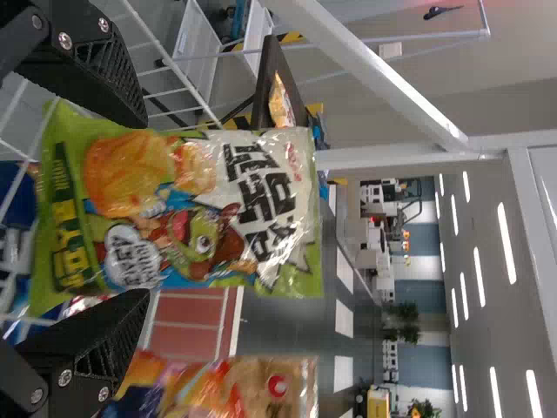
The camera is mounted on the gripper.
Question: please estimate depth for the spot at (x=154, y=155)
1: 0.267 m
2: 0.096 m
3: 0.160 m
Answer: 1

Question: Can you tell how far the spot at (x=170, y=245) is from the camera?
1: 0.452 m
2: 0.259 m
Answer: 2

Question: In three-dimensional space, how far apart are the spot at (x=170, y=245) and the spot at (x=260, y=231)?
1: 0.072 m
2: 0.034 m
Answer: 1

Question: What's the depth to the spot at (x=260, y=231)?
1: 0.284 m
2: 0.109 m
3: 0.176 m
Answer: 1

Question: What is the distance between the camera and the spot at (x=248, y=281)?
1: 0.461 m
2: 0.286 m
3: 0.177 m
4: 0.110 m
Answer: 2

Question: So how far is the spot at (x=248, y=281) from the spot at (x=20, y=177)?
1: 0.072 m
2: 0.358 m
3: 0.210 m
4: 0.123 m
Answer: 3

Question: What's the depth of the spot at (x=177, y=228) in this frame?
1: 0.167 m
2: 0.413 m
3: 0.262 m
4: 0.106 m
Answer: 3

